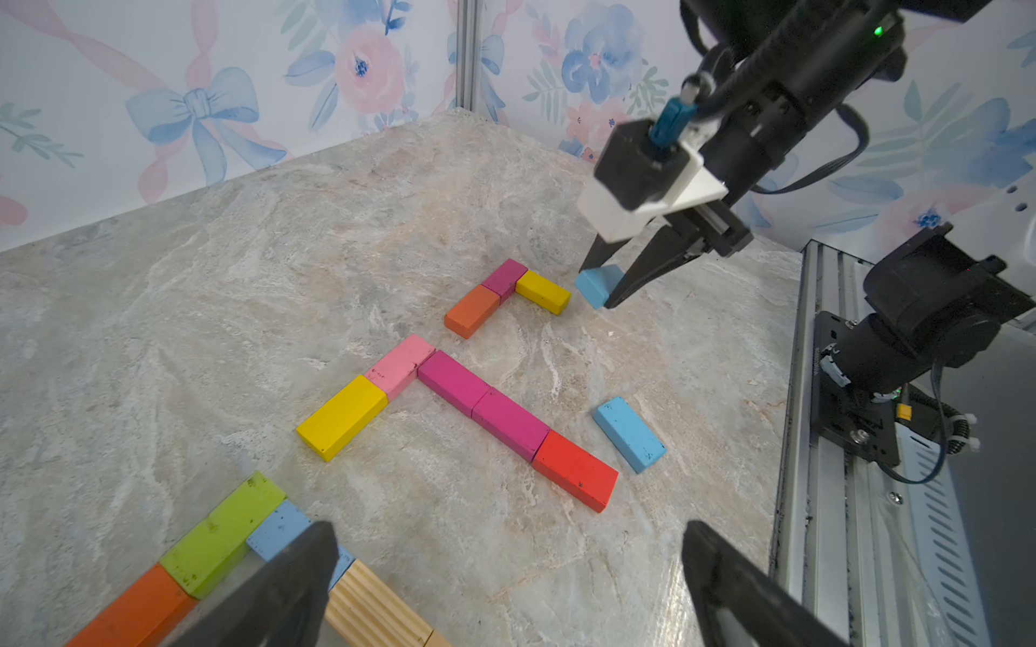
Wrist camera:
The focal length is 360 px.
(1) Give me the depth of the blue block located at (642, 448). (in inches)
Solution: Roughly 11.6 in from the viewpoint.
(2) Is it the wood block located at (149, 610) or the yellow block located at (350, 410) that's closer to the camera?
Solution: It's the wood block.
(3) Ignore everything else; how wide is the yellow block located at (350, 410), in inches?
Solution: 1.3 in, roughly.
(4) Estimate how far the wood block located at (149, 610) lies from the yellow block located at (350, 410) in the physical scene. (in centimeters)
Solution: Around 13.9 cm, point to point.
